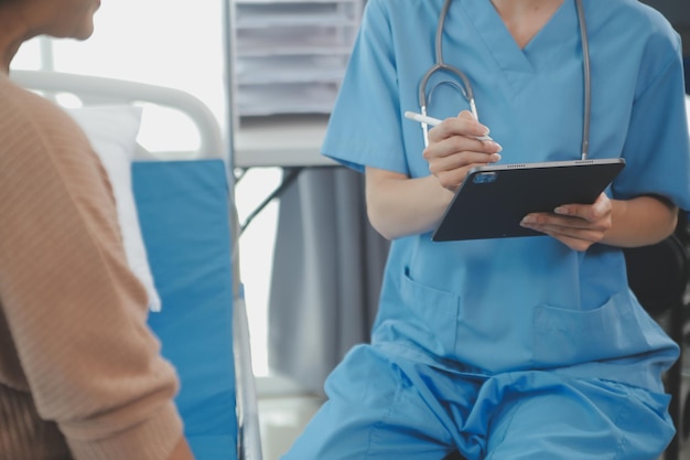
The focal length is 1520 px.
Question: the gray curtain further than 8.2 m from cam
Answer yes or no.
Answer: no

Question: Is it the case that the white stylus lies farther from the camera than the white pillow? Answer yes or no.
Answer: no

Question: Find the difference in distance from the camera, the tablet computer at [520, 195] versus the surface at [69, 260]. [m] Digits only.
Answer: 0.56

